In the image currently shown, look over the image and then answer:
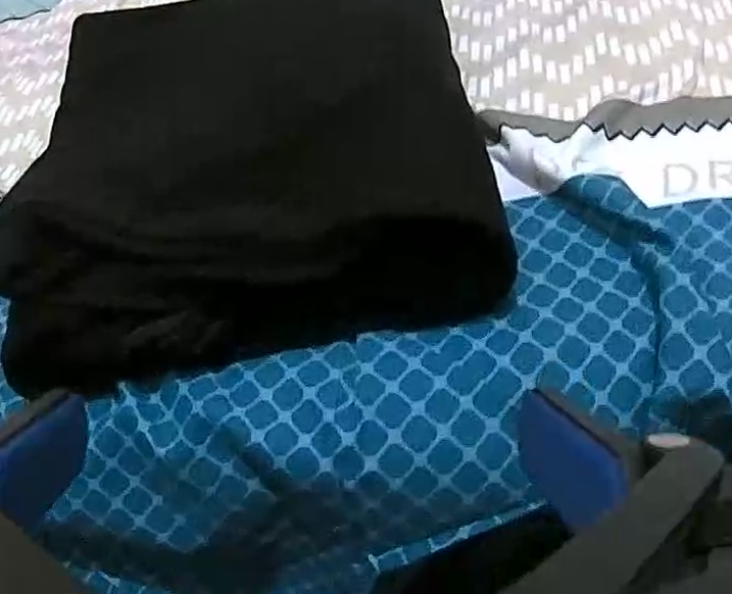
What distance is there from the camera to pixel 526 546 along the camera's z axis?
0.809 ft

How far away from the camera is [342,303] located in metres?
0.254

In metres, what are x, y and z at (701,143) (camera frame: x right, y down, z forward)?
(0.138, -0.059, 0.283)

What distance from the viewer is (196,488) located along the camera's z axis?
0.256 m

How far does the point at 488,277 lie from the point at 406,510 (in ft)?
0.266

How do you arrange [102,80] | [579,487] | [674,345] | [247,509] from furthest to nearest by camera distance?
[102,80]
[247,509]
[674,345]
[579,487]

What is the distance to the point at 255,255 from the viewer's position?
24.4cm

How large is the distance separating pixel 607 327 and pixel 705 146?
0.321 feet

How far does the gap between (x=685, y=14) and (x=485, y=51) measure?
0.106 metres

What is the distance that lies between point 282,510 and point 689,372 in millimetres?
142

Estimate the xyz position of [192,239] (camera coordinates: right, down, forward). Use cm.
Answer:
(-5.7, -1.9, 24.6)

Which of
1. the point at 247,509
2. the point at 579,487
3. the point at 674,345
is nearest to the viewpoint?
the point at 579,487

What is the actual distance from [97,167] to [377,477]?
0.152 metres

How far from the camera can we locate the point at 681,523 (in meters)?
0.076

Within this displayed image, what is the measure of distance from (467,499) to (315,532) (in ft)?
0.183

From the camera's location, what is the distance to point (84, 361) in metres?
0.260

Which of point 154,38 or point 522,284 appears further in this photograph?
point 154,38

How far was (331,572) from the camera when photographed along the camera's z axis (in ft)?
0.886

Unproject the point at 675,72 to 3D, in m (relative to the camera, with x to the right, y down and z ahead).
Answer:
(0.140, -0.097, 0.310)

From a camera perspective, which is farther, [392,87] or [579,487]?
[392,87]

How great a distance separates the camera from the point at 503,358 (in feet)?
0.805

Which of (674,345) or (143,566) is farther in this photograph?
(143,566)

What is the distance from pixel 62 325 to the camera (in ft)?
0.839
